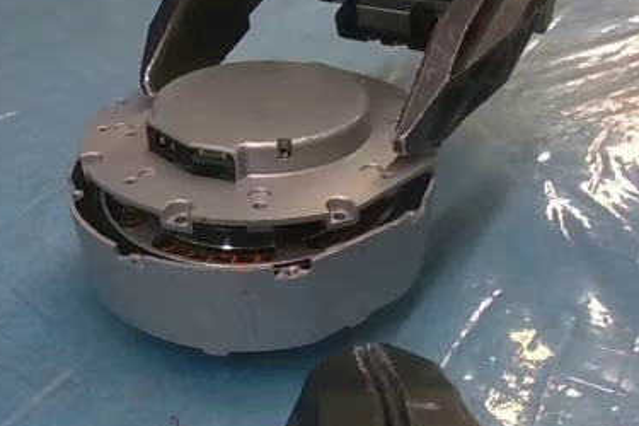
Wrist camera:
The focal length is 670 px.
- estimated width of the motor housing at (256, 293): 9 cm.
- viewer distance to the motor housing at (256, 293): 15 cm.
